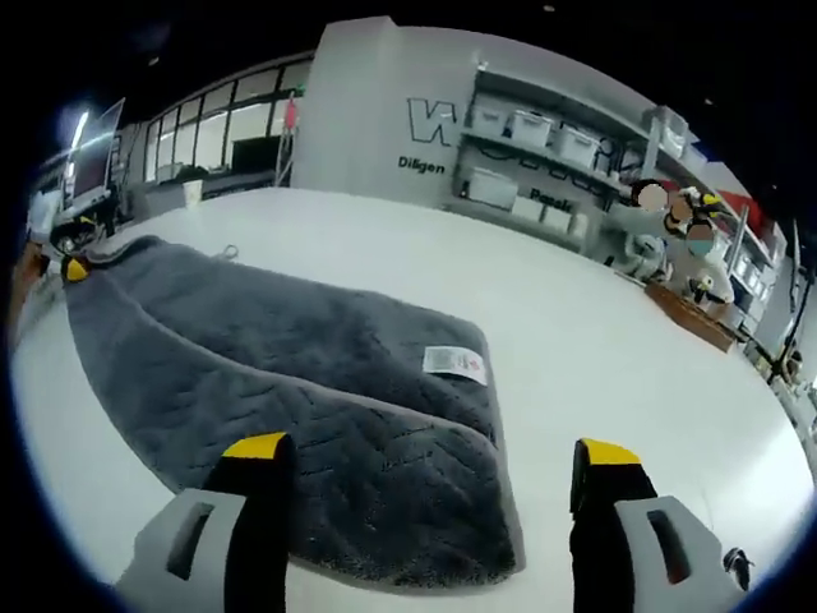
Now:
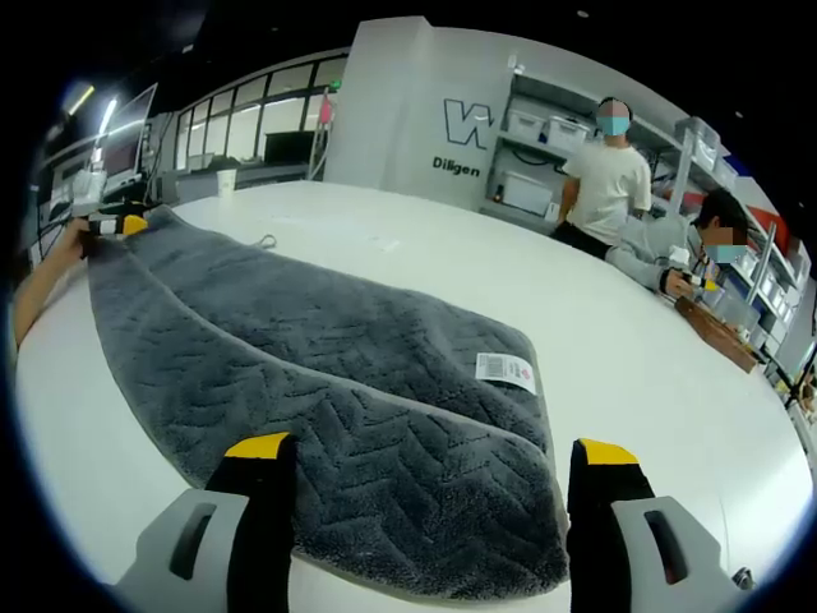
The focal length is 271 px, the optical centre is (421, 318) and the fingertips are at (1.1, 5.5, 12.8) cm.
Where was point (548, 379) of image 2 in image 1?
[505, 371]
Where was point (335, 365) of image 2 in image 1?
[287, 366]
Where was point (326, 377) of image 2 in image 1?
[277, 377]
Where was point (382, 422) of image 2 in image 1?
[327, 416]
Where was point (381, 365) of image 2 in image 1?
[329, 363]
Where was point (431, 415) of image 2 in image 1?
[373, 408]
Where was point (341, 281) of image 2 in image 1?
[297, 286]
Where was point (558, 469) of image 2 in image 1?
[509, 458]
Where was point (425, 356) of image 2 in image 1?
[371, 353]
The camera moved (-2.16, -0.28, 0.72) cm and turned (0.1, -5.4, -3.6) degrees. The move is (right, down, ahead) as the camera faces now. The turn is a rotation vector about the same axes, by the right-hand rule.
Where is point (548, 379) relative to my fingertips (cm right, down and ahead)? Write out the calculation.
Match in image 1: (505, 371)
Lens distortion: too large to triangulate
Depth: about 20.4 cm
Right of the camera: about 10.6 cm
Down from the camera: about 5.1 cm
Offset = (right, down, depth) - fingertips = (10.6, 5.1, 20.4) - (1.1, 5.5, 12.8) = (9.5, -0.4, 7.6) cm
Would closing now pinch that exact spot? no
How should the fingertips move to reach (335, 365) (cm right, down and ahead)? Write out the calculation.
Match in image 1: (287, 366)
Lens distortion: too large to triangulate
Depth: about 16.7 cm
Right of the camera: about -5.6 cm
Down from the camera: about 3.1 cm
Offset = (right, down, depth) - fingertips = (-5.6, 3.1, 16.7) - (1.1, 5.5, 12.8) = (-6.7, -2.4, 3.9) cm
Would closing now pinch that exact spot? no
